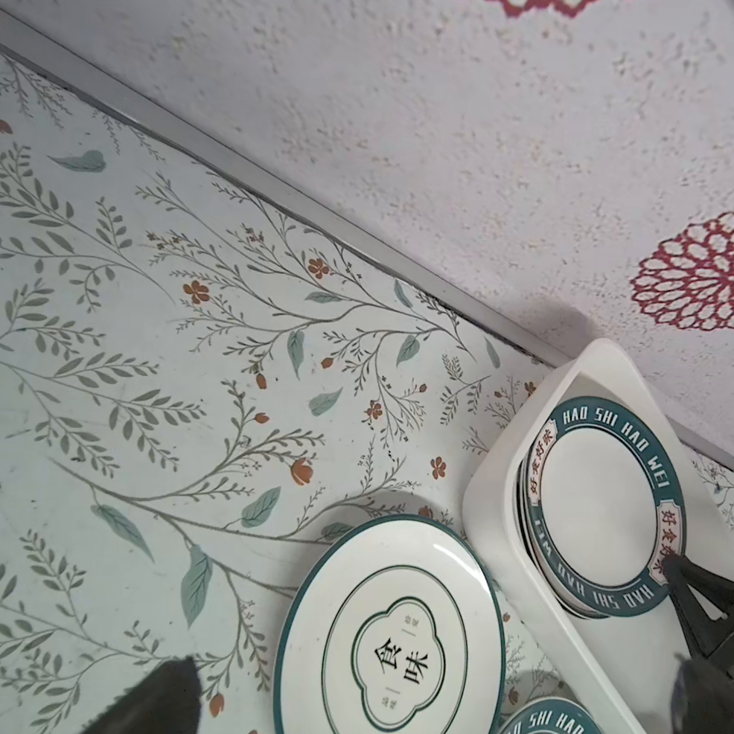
Compute the distance along the gripper's forward axis from the finger tips to the white rectangular plastic bin at (x=489, y=517).
a. 23 centimeters
b. 35 centimeters
a
Lateral shift needed to align the end effector with the white rectangular plastic bin at (x=489, y=517)?
a. 3 centimeters to the left
b. 3 centimeters to the right
b
